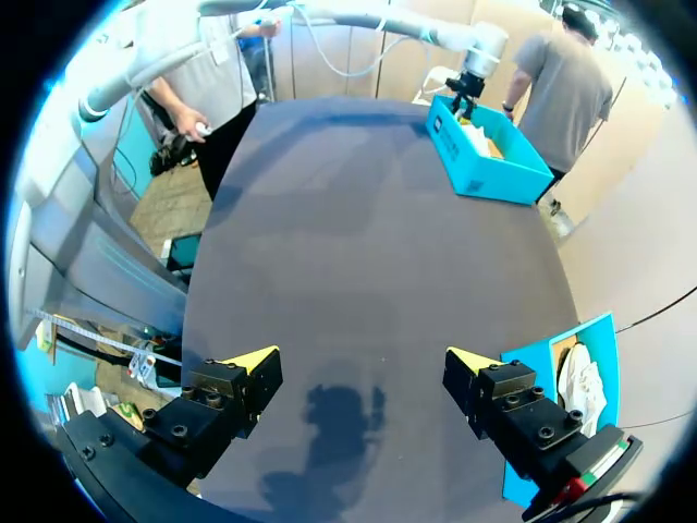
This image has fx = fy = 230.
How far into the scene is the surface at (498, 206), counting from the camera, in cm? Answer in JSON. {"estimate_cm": 55.9}
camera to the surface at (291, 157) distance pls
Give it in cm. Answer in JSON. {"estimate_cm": 57.3}
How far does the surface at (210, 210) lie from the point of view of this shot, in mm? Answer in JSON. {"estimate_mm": 478}
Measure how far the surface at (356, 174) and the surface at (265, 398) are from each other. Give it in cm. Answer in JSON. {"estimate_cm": 55.2}
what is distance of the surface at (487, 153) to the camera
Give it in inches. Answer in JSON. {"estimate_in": 21.1}
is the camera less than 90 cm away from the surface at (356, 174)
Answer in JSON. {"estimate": true}
